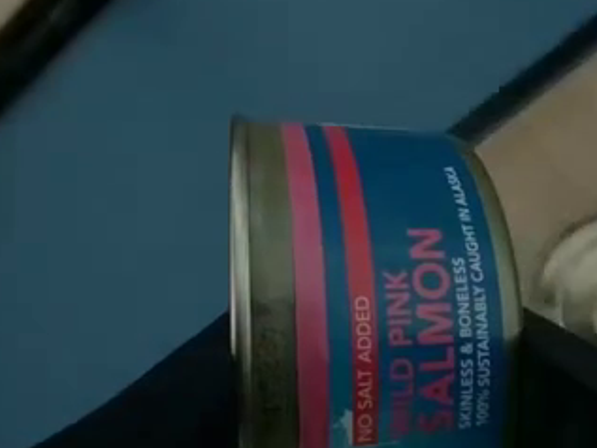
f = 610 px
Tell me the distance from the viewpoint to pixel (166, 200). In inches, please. 22.9 inches.
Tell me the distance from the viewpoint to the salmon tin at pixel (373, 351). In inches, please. 3.2 inches.
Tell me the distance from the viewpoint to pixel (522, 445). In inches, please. 3.5 inches.
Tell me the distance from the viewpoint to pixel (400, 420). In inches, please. 3.3 inches.
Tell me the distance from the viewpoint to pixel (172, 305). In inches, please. 21.9 inches.
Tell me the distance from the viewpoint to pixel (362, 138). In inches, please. 4.0 inches.
